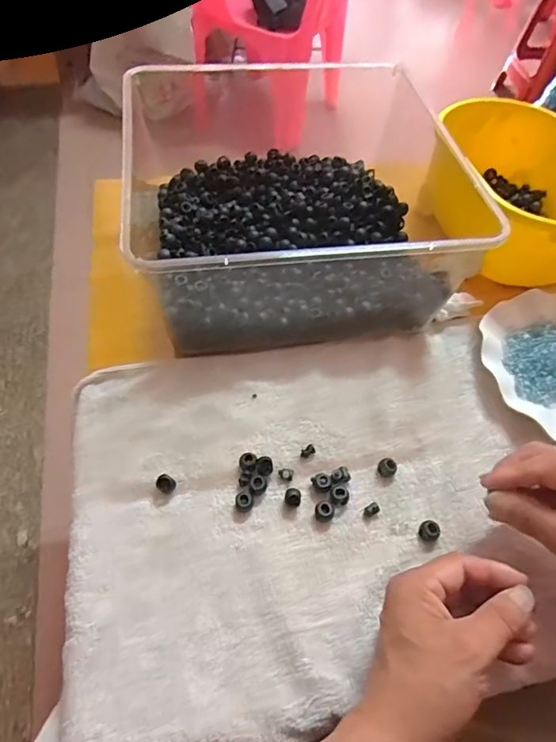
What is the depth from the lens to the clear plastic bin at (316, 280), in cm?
50.2
